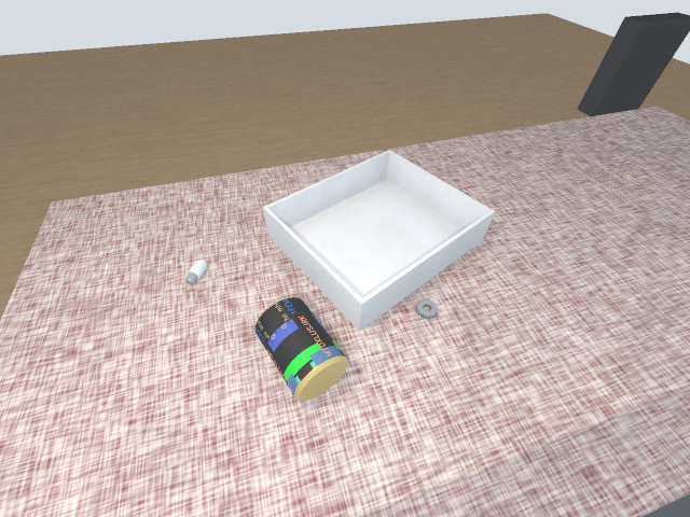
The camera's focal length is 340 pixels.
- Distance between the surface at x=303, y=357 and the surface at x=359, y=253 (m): 0.245
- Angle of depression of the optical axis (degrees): 48
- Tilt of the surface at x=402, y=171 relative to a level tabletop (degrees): 90
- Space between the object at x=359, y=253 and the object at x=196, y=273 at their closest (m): 0.115
